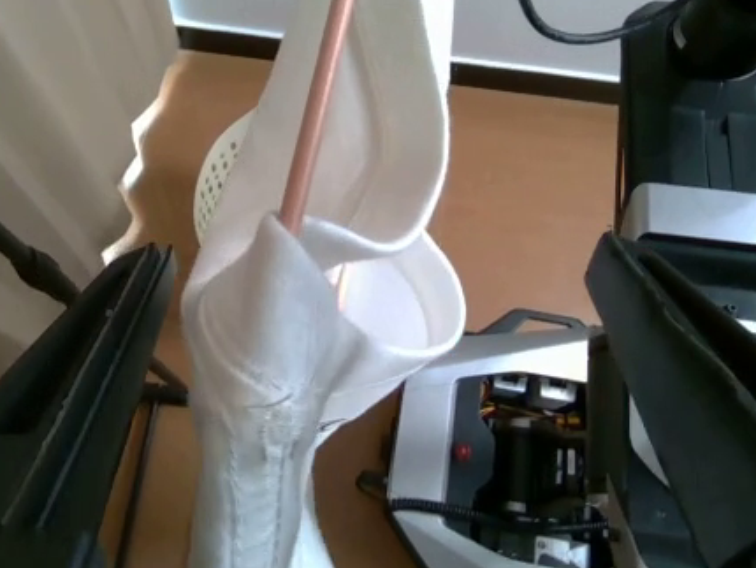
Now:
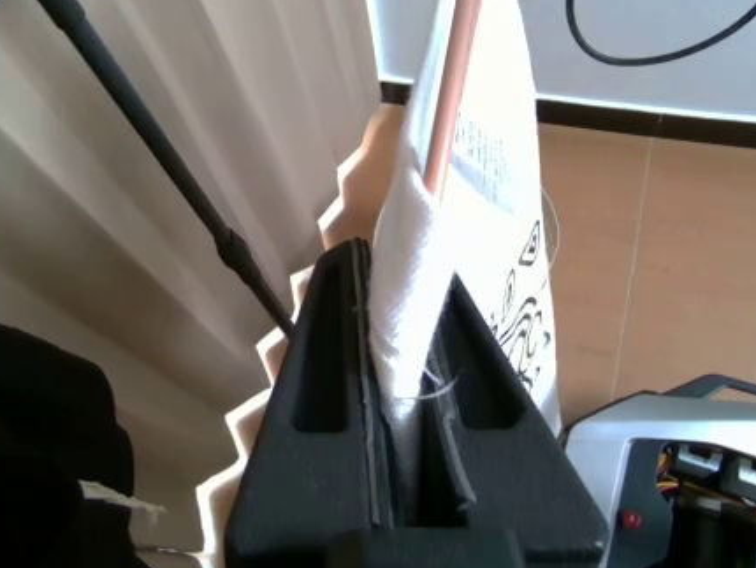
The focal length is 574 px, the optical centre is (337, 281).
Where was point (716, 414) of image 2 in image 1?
[521, 345]
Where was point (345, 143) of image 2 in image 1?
[139, 98]
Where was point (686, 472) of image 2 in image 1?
[500, 396]
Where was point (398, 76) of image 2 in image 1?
[195, 21]
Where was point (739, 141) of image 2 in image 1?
[520, 87]
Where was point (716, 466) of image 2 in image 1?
[523, 388]
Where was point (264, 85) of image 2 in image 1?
[39, 40]
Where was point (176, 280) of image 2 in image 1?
out of view
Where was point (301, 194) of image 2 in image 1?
[96, 162]
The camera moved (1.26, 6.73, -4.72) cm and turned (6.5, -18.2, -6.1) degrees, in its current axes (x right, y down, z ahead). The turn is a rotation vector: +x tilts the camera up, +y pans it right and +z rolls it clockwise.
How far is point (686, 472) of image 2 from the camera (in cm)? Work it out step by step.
In image 1: (500, 396)
Lens distortion: small
Without the rotation = (500, 396) rotated by (-6.5, 18.2, 6.1) degrees = (714, 522)
Disparity in y = 522 - 472 = 50 px
Pixels from centre = 522 - 281 = 241 px
Depth = (focal length * move down - pixels from centre * move ahead) / disparity = (574 * 6.73 - 241 * (-4.72)) / 50 = (3863.02 - (-1137.52)) / 50 = 5000.54 / 50 = 100.0 cm
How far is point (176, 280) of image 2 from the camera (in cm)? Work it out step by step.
In image 1: out of view, so can't triangulate
Estimated depth ≈ 94.5 cm
